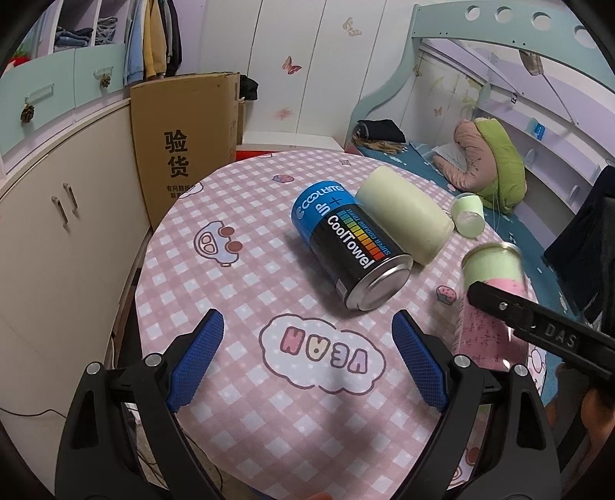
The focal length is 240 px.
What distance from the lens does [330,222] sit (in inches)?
7.38

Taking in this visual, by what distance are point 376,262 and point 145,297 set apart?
189 millimetres

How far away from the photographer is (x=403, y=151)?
60.16 inches

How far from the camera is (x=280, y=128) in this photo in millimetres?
1501

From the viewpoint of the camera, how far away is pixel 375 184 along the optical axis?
0.231m

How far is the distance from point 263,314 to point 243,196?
0.175 metres

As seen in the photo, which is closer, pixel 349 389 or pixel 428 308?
pixel 349 389

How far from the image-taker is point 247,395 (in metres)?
0.130

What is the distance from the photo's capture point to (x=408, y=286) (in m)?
0.226

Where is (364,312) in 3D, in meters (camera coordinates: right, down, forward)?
(0.049, 0.056, 0.197)

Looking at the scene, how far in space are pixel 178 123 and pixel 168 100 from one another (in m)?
0.110

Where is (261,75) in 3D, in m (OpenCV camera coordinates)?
(-0.297, -1.115, 1.207)

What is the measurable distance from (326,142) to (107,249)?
1.398 m

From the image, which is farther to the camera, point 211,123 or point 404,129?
point 404,129

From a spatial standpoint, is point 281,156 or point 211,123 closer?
point 281,156

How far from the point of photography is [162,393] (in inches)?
2.14

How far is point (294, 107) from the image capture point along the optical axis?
1.411m

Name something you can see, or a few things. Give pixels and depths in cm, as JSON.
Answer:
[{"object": "pale cream tumbler", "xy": [404, 219], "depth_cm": 22.1}, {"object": "table", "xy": [231, 385], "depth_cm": 13.3}, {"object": "cardboard box", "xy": [185, 146], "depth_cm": 81.6}, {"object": "bed", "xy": [508, 229], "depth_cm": 104.2}, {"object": "small green cup", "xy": [467, 219], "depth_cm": 30.5}]
